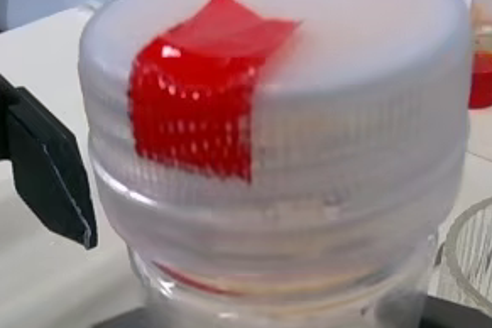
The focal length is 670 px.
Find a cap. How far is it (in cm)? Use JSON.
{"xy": [355, 120], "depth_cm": 5.7}
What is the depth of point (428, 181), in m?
0.063
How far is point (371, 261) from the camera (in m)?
0.066
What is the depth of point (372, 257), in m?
0.066
